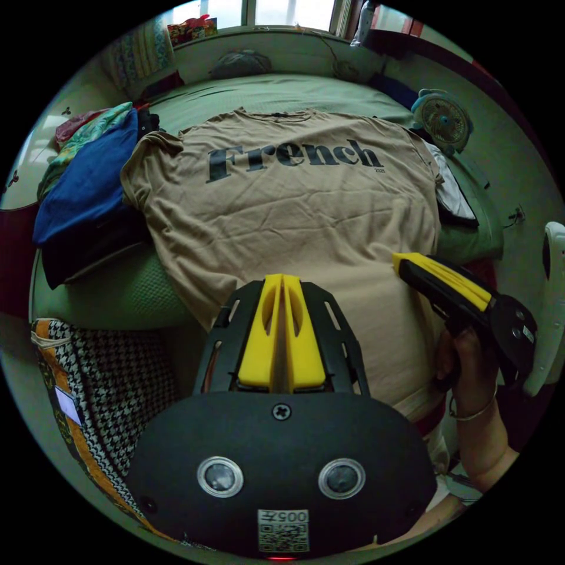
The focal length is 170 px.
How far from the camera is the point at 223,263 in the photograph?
0.208 meters

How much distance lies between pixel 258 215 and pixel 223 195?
0.068 metres

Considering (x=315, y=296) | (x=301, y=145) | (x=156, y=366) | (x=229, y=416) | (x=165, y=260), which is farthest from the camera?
(x=156, y=366)

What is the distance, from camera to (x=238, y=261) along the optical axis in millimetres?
209

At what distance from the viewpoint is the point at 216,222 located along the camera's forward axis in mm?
215

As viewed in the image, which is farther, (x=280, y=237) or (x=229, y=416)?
(x=280, y=237)

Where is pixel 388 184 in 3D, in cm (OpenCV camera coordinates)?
(20.0, -19.7, 24.3)

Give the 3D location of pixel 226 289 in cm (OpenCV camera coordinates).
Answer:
(-7.2, 0.2, 19.9)

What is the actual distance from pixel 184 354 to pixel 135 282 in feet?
1.552

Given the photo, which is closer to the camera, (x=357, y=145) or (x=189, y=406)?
(x=189, y=406)

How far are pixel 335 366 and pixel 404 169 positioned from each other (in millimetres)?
435

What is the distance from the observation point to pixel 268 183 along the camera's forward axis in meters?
0.228

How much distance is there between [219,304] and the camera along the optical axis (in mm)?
213

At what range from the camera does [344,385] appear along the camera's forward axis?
5.9 centimetres

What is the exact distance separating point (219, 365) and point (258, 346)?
20 millimetres

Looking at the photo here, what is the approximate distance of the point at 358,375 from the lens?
64 millimetres

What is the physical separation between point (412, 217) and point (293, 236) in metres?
0.228

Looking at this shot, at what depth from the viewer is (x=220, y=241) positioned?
21.2 centimetres

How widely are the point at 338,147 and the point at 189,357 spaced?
0.797 meters

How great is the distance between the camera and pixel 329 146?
259mm

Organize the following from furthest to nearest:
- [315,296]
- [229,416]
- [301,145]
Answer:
[301,145] > [315,296] > [229,416]

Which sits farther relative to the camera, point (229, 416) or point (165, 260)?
point (165, 260)

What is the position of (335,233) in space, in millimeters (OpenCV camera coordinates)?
(71, -73, 213)
